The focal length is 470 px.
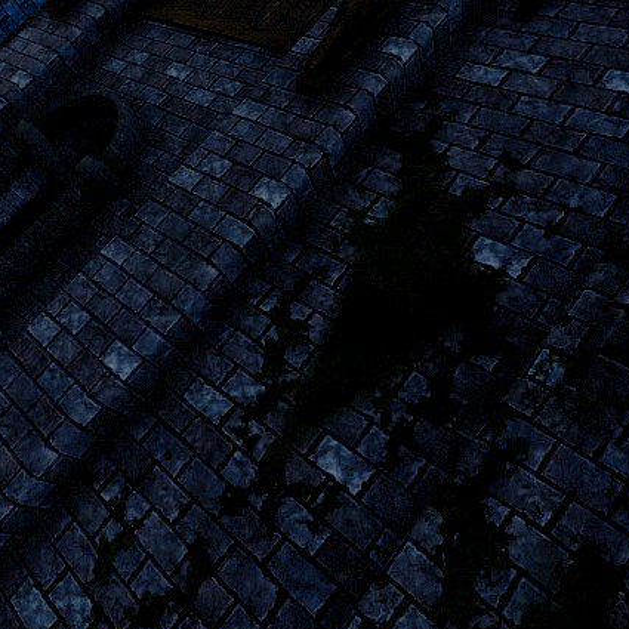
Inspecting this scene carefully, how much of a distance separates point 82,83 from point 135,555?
5.10 meters

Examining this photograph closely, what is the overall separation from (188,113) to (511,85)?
278cm

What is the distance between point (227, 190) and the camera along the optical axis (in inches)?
137

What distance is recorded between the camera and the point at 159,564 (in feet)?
8.22

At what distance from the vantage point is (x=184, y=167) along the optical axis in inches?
147

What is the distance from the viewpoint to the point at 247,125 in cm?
378

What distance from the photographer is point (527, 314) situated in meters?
2.65

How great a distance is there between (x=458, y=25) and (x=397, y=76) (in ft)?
2.58

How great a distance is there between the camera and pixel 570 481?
1.90 metres

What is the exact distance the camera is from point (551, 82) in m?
3.48

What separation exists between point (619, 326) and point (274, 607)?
2.09m

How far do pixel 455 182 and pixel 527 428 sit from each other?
1.84 metres

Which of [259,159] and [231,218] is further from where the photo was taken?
[259,159]

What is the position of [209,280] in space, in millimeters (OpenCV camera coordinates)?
(-685, -207, 3129)

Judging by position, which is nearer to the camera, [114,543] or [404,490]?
[404,490]

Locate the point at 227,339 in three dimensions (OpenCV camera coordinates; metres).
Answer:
(-0.58, 0.18, 3.17)

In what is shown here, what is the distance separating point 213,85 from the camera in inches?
186

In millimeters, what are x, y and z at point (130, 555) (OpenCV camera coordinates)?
(-1053, 1384, 2580)

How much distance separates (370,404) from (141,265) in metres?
1.87

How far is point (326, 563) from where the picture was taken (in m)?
2.27

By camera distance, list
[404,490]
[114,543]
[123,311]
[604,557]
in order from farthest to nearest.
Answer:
[123,311], [114,543], [404,490], [604,557]

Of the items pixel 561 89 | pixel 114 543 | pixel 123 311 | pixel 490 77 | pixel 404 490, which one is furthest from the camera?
pixel 490 77

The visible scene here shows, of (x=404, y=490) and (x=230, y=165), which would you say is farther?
(x=230, y=165)
